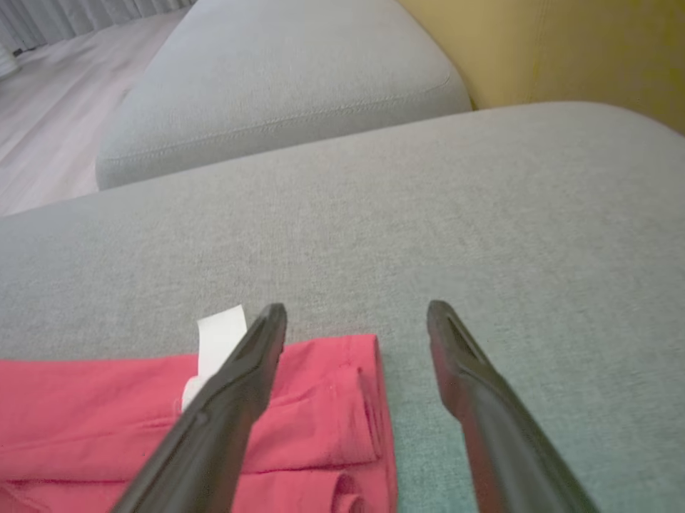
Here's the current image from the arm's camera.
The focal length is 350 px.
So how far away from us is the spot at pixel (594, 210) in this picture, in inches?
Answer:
Approximately 8.7 inches.
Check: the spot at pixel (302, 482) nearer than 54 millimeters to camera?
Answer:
No.
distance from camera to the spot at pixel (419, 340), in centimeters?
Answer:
Approximately 17.1 centimeters.
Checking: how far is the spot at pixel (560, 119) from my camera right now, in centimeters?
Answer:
Approximately 31.7 centimeters.
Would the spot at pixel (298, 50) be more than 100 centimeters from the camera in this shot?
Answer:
No.
